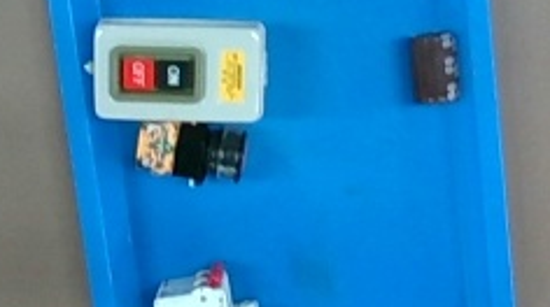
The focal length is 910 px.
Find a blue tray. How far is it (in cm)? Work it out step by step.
Position in the image: (364, 231)
Opposite edges: (76, 180), (500, 132)
Span in pixels = √((500 − 76)² + (180 − 132)²) = 427 px
Real span ≈ 26.2 cm
Depth = focal length × real span ÷ span in pixels = 910 × 26.2 ÷ 427 = 55.8 cm
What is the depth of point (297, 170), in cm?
58.6
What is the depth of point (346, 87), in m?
0.578
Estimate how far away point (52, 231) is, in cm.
59.2
